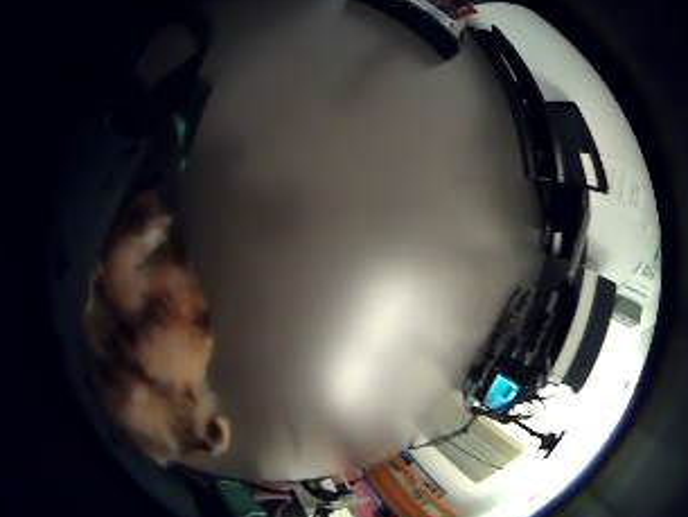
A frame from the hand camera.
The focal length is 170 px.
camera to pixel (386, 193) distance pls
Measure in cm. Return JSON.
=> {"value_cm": 7.6}
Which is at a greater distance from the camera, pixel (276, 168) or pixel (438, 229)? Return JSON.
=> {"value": "pixel (438, 229)"}
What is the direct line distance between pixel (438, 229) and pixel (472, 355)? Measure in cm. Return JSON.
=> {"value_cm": 17.9}
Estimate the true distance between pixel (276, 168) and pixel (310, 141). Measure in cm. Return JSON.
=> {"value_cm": 1.8}
